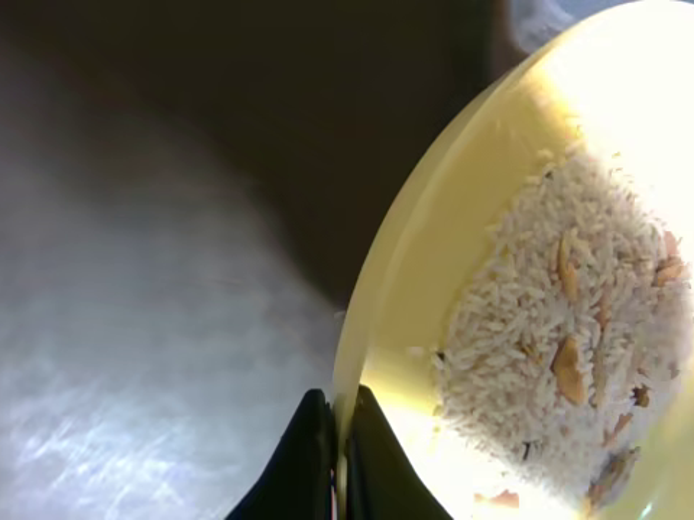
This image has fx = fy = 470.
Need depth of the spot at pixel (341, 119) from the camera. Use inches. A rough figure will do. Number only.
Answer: 9
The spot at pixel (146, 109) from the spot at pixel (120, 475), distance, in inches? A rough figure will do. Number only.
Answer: 6
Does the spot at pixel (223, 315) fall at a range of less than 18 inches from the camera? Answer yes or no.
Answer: yes
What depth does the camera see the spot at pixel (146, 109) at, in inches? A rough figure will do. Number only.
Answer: 7
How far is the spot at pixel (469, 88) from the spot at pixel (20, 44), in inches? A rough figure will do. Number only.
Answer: 8
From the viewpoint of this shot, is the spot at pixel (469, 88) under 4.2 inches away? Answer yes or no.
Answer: no
